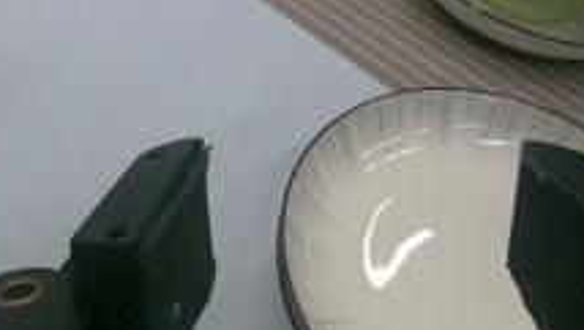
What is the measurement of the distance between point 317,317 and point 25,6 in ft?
0.83

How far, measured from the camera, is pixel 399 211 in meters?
0.27

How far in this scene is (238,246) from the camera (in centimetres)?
26.1

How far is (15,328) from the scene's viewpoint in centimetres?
6.8

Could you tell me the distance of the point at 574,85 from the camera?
0.36m

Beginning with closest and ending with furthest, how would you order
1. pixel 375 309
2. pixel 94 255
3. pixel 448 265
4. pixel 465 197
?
pixel 94 255 < pixel 375 309 < pixel 448 265 < pixel 465 197

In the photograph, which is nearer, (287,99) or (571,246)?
(571,246)

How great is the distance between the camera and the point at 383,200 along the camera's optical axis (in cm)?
26.8

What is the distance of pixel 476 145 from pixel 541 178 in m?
0.20

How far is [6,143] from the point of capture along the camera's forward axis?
0.930 feet

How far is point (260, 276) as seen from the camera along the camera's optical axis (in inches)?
9.91

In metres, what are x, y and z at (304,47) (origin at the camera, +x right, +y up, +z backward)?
(0.008, 0.069, -0.356)

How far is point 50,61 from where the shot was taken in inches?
12.68

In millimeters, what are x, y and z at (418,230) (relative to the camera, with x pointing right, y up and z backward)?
(58, -30, -264)

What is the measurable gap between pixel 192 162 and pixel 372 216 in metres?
0.17

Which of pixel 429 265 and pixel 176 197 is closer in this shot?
pixel 176 197

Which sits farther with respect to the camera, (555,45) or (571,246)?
(555,45)

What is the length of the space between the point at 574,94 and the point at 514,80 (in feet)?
0.13

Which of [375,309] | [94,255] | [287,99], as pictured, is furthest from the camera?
[287,99]

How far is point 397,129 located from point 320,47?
0.10 meters

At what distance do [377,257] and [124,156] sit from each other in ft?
0.42

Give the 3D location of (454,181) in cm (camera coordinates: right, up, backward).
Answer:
(7.9, -0.8, -28.3)

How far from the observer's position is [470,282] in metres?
0.25
